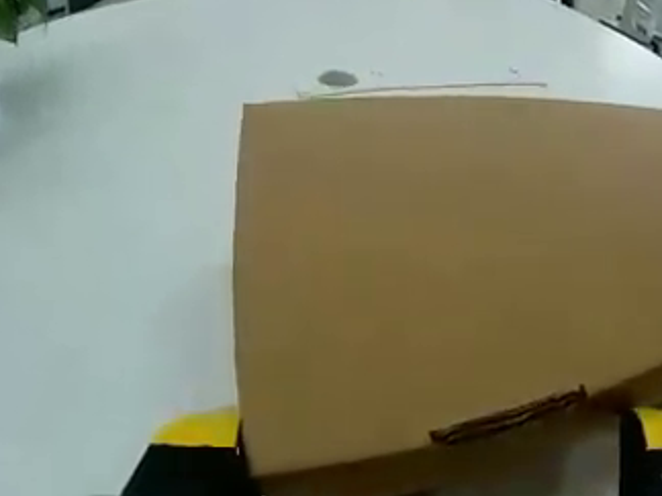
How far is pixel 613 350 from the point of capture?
0.091m

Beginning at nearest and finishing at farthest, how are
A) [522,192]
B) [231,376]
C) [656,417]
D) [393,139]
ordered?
[656,417], [522,192], [393,139], [231,376]

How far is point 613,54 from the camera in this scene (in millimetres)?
566

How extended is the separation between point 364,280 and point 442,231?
0.092ft

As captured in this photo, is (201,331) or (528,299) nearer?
(528,299)

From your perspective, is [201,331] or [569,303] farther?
[201,331]

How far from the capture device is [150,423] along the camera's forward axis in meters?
0.176

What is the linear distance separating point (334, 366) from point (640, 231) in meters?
0.109

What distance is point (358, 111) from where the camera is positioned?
0.166m

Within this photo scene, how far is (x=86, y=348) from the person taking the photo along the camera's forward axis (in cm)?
20.3

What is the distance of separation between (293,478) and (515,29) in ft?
2.351

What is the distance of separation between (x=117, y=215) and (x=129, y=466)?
0.559 feet

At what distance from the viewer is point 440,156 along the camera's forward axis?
0.476 ft

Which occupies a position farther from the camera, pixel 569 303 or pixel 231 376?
pixel 231 376

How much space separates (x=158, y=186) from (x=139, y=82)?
211 millimetres

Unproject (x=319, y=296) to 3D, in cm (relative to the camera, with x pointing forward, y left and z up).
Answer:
(10.9, 0.3, -1.2)

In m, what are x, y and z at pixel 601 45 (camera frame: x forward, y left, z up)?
(0.593, -0.465, 0.365)

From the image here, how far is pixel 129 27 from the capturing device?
1.949 ft

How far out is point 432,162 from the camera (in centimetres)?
14.3

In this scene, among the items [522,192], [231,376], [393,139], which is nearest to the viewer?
[522,192]

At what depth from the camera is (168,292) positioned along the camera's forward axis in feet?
0.752

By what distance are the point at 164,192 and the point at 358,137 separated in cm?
18.7

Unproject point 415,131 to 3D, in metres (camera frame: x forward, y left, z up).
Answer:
(0.156, -0.031, 0.044)
